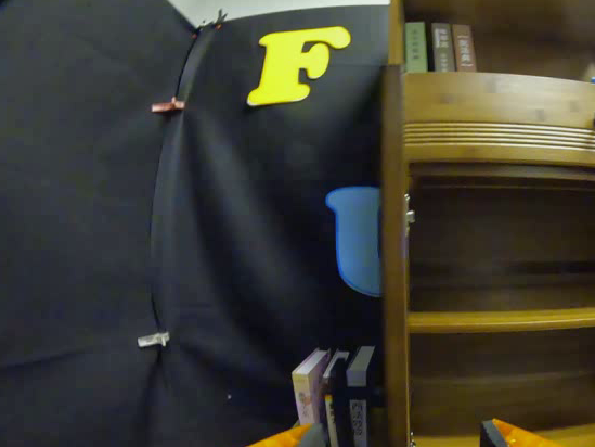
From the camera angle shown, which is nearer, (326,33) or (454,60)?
(454,60)

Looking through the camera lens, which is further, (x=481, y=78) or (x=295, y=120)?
(x=295, y=120)

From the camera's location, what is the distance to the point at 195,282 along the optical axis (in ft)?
3.078

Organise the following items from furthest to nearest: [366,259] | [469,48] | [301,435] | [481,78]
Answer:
[366,259] → [469,48] → [481,78] → [301,435]

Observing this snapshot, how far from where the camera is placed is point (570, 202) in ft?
1.989

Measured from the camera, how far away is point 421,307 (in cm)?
49.5

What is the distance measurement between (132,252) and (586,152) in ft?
3.158

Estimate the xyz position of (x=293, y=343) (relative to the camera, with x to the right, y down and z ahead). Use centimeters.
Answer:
(-2.5, 36.2, 89.2)

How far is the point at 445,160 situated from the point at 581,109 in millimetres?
213

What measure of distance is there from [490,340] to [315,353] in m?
0.412

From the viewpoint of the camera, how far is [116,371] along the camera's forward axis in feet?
2.373

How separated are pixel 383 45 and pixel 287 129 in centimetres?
39.1

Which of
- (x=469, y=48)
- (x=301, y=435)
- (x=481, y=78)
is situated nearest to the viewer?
(x=301, y=435)

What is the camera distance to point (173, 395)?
0.883 m

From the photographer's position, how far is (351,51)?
2.896 ft

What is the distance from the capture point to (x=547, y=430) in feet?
1.318

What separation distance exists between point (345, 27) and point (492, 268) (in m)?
0.885

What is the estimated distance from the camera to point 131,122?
0.824 m

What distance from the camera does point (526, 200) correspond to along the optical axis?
0.649 m

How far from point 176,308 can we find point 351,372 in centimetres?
58.2

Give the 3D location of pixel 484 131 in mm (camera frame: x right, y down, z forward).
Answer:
(220, -137, 370)

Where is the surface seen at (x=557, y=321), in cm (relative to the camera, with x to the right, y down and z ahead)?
(32.0, 13.6, 32.7)
